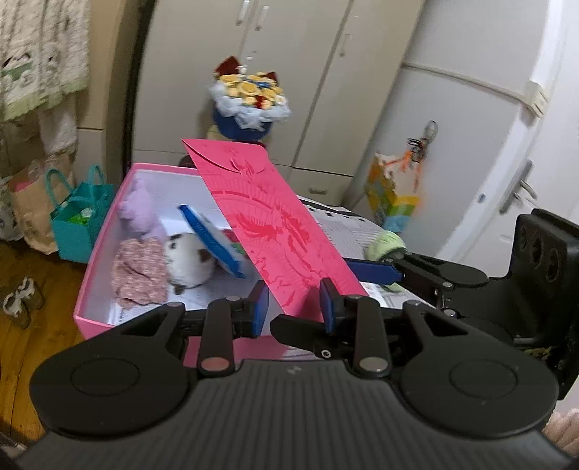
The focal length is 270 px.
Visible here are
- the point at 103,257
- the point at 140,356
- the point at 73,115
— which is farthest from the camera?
the point at 73,115

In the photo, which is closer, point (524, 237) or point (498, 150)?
point (524, 237)

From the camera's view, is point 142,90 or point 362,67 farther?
point 362,67

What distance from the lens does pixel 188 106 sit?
0.903 metres

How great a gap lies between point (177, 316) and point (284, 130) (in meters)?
1.096

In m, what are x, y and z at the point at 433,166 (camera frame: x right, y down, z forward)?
(0.522, -0.211, 0.891)

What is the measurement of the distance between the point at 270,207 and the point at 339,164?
1.153m

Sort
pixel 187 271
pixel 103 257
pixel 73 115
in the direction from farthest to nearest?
1. pixel 73 115
2. pixel 187 271
3. pixel 103 257

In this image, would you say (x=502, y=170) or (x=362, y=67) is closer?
(x=502, y=170)

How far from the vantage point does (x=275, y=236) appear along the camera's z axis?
0.596ft

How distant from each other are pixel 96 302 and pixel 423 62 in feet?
4.364

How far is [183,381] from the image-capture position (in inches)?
1.99

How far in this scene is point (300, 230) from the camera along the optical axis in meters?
0.199

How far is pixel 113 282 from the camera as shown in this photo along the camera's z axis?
279 mm

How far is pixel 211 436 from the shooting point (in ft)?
0.121

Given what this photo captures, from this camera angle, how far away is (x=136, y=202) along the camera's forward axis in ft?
1.097

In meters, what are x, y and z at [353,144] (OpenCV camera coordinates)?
(0.290, -0.378, 1.240)

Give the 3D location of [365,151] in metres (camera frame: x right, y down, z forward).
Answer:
(0.364, -0.359, 1.286)

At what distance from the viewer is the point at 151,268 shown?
300 millimetres

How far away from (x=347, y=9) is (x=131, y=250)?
1.109 meters

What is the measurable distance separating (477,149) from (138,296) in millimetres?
954

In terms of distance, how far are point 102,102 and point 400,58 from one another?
4.364 feet

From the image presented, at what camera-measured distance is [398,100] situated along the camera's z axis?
110.5cm
